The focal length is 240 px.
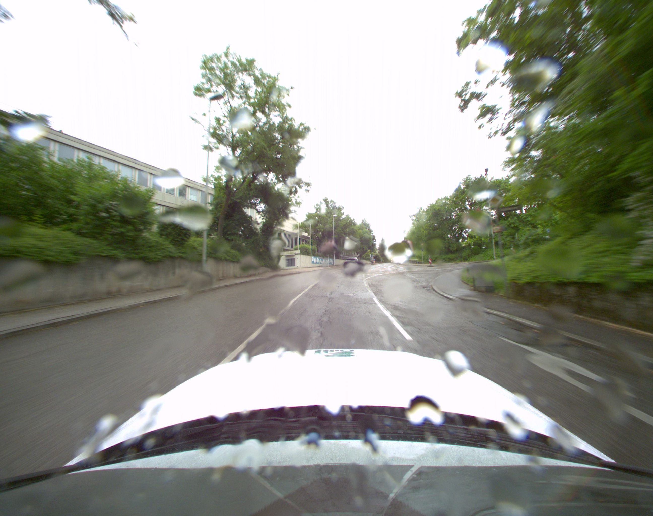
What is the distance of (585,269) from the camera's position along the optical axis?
5.89 meters

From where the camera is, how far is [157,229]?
42.5 feet

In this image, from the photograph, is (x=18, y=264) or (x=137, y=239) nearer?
(x=18, y=264)

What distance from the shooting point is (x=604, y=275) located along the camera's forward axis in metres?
5.35

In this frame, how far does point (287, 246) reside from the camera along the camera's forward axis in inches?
2282

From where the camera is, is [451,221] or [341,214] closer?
[451,221]

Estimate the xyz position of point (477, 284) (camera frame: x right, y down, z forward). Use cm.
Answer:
(617, 115, 1032)

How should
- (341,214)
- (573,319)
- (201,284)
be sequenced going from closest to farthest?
(573,319) < (201,284) < (341,214)

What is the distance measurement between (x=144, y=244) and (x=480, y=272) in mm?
14780

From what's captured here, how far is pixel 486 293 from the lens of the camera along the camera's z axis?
9.41 metres

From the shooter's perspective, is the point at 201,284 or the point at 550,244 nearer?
the point at 550,244

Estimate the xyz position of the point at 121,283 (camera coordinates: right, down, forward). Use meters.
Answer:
(-8.20, 1.05, 9.53)

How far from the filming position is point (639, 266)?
16.4ft

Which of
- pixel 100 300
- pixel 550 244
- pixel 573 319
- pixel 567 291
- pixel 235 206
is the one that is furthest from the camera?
pixel 235 206

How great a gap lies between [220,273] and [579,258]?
17663 millimetres

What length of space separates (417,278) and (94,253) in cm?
1683

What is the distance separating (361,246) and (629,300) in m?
73.0

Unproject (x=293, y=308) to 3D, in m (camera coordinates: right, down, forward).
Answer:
(-1.17, 1.58, 7.61)

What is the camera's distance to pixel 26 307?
6.66 meters

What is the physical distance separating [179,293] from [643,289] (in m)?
13.3

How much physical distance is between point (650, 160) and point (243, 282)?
16332 mm

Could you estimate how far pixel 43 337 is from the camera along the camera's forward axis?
183 inches

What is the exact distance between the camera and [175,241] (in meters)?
13.1
